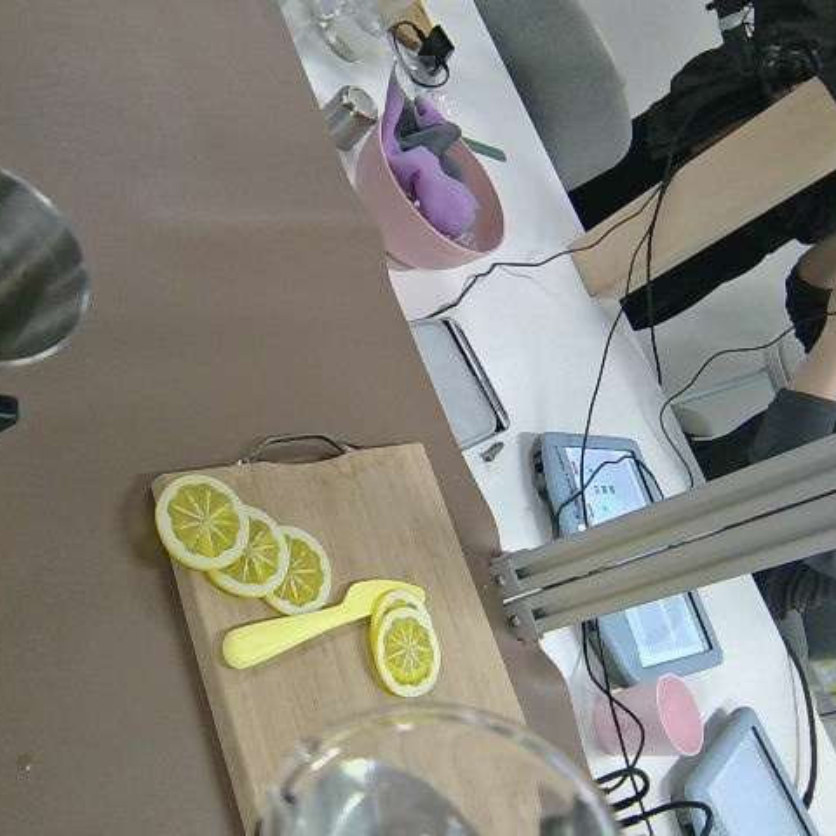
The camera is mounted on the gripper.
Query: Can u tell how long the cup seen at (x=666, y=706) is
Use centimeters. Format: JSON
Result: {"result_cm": 10.0}
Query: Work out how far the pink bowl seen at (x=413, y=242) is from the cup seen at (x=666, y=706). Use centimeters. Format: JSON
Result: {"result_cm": 53.0}
